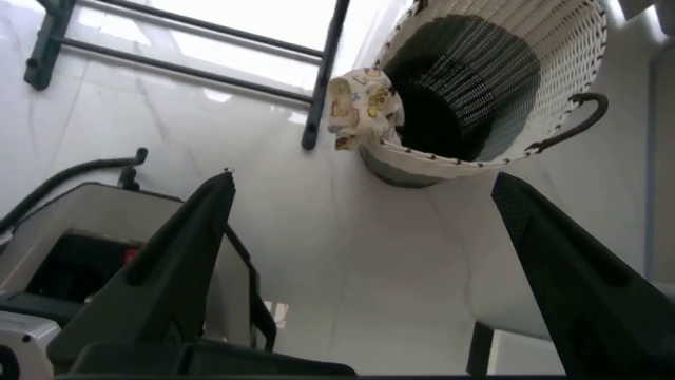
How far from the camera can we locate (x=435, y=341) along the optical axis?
0.98m

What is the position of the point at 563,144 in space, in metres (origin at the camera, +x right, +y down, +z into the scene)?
(0.742, -0.149, 1.108)

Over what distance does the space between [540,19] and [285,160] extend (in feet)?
2.24

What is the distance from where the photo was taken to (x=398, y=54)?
774 mm

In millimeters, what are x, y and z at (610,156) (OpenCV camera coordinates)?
(913, -110, 1129)

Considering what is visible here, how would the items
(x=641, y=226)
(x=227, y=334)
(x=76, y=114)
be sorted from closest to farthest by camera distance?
(x=227, y=334) → (x=76, y=114) → (x=641, y=226)

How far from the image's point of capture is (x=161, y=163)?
0.91 metres

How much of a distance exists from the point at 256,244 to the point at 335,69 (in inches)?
21.82

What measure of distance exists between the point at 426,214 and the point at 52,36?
1.10 m

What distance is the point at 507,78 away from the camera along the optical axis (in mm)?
851

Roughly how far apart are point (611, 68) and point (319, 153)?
1.06 m

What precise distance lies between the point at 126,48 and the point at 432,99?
0.88m

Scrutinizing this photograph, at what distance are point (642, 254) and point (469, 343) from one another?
66.3 cm

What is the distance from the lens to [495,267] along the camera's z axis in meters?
1.03

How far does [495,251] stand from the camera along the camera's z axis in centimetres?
103.6

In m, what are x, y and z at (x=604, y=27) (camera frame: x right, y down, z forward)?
(0.512, -0.308, 0.646)

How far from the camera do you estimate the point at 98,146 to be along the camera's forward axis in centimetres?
88.7

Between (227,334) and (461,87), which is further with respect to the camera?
(461,87)

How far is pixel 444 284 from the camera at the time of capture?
3.293 ft

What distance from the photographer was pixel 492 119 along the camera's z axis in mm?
903

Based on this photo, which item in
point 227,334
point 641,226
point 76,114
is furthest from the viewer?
point 641,226

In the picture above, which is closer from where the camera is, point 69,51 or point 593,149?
point 69,51

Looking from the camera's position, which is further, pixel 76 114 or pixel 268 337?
pixel 76 114
